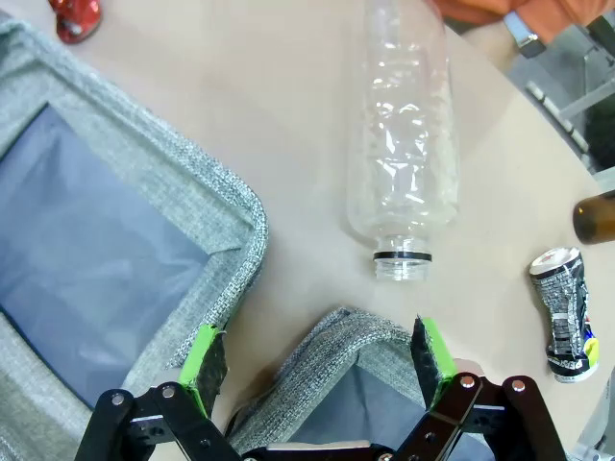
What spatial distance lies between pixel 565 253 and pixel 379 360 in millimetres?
202

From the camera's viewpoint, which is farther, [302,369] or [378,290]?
[378,290]

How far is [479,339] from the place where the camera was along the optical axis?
0.926ft

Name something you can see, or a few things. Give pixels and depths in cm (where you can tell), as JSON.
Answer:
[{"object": "basket", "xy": [289, 379]}, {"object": "crushed black can", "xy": [567, 311], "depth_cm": 25.3}]

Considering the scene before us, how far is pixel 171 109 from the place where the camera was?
0.879 ft

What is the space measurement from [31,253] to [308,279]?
0.24 meters

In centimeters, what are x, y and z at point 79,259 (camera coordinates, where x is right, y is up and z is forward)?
(-18.0, -1.8, 23.4)

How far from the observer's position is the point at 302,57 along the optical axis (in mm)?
293

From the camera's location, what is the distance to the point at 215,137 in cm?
27.1

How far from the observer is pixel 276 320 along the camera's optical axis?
0.26 meters

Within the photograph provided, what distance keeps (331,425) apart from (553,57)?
197.1cm

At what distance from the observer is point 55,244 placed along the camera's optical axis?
0.23 meters

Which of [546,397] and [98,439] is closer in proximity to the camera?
[98,439]

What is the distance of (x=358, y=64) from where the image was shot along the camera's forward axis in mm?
301

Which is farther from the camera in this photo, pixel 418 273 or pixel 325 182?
pixel 325 182

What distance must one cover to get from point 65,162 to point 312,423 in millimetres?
292

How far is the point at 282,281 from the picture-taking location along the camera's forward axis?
26.3 cm

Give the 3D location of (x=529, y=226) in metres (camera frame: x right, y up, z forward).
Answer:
(0.226, 0.012, 0.307)
